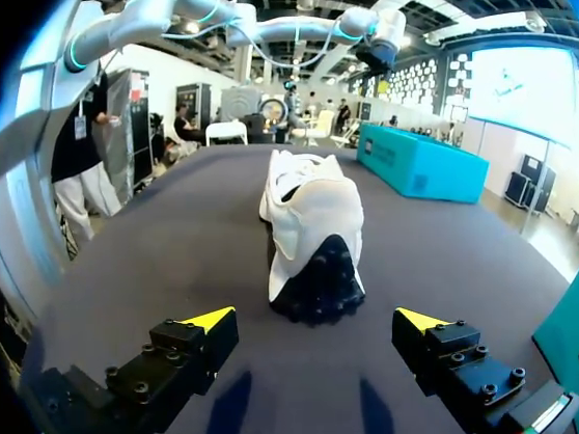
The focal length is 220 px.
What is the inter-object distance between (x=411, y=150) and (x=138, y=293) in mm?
556

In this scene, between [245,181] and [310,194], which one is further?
[245,181]

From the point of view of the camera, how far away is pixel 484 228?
346mm

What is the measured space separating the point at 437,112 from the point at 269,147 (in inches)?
249.54

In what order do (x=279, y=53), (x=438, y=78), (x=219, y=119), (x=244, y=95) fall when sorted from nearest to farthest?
(x=244, y=95), (x=219, y=119), (x=438, y=78), (x=279, y=53)

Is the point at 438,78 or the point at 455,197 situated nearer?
the point at 455,197

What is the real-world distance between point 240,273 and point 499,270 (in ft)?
1.303

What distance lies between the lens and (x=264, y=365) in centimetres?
14.0

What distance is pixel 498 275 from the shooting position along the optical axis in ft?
0.702

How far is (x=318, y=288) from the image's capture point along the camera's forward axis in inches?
6.53

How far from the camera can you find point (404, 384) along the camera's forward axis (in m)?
0.115

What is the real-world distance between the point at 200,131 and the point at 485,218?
396.2 centimetres

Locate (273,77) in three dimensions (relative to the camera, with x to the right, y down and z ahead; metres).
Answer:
(-0.637, -4.418, 5.911)

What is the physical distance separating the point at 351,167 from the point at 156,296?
0.621 meters

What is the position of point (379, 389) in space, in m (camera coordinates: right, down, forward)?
(0.064, 0.130, 0.116)

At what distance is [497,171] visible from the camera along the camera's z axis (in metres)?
3.427

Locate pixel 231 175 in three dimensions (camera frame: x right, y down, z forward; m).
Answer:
(-0.147, -0.104, 0.535)

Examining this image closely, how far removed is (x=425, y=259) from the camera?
0.259 meters

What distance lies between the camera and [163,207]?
1.242ft

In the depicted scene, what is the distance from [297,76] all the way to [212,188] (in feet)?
22.981

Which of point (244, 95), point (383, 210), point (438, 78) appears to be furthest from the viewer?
point (438, 78)

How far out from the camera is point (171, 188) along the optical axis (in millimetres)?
466

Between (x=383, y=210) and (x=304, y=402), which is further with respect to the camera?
(x=383, y=210)
